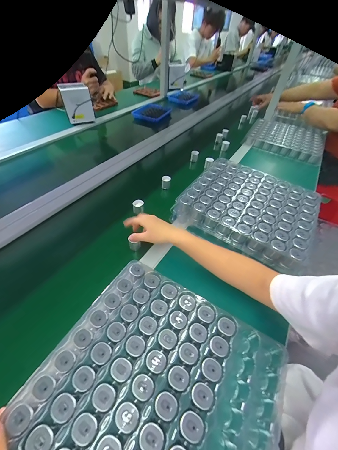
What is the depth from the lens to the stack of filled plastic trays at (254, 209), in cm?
54.5
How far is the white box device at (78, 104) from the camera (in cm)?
96.6
